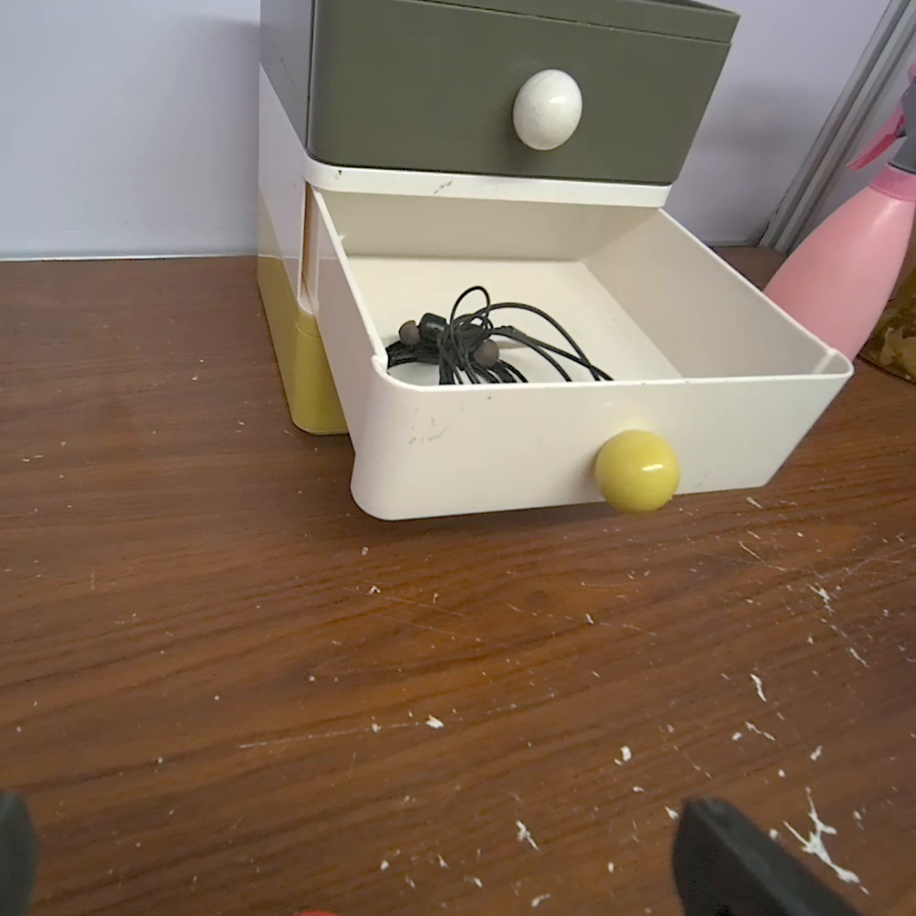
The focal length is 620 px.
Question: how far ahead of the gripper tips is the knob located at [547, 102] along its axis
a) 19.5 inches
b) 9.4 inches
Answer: b) 9.4 inches

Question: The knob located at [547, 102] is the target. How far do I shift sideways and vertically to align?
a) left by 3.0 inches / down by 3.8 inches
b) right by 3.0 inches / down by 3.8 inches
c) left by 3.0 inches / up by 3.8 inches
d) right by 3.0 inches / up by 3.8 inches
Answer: d) right by 3.0 inches / up by 3.8 inches

